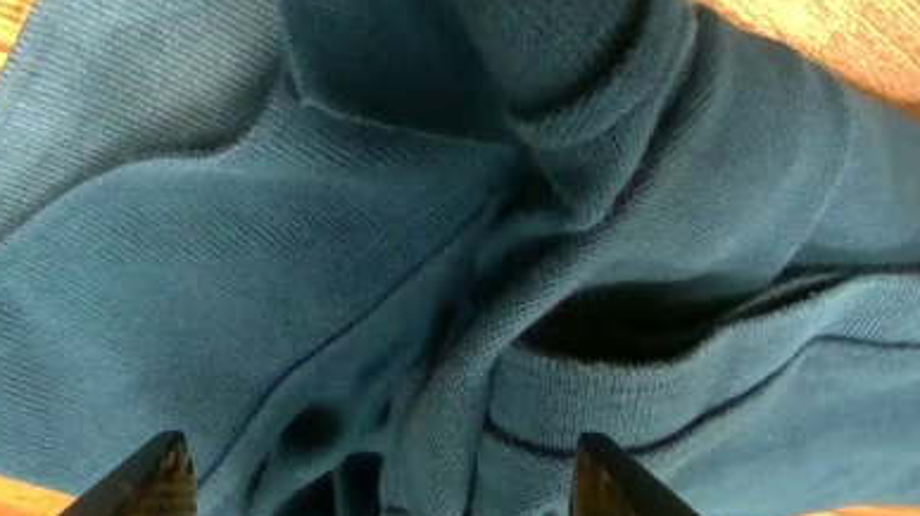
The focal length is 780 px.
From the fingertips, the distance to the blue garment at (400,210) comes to 7.4 centimetres.
